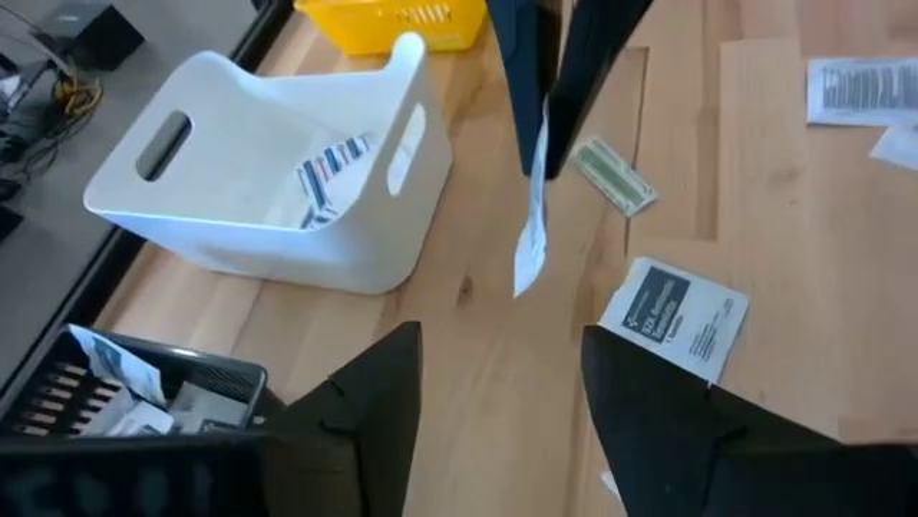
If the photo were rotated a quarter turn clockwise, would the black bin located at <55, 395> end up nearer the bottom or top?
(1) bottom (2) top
(2)
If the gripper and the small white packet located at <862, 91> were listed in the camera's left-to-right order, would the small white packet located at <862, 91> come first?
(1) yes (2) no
(2)
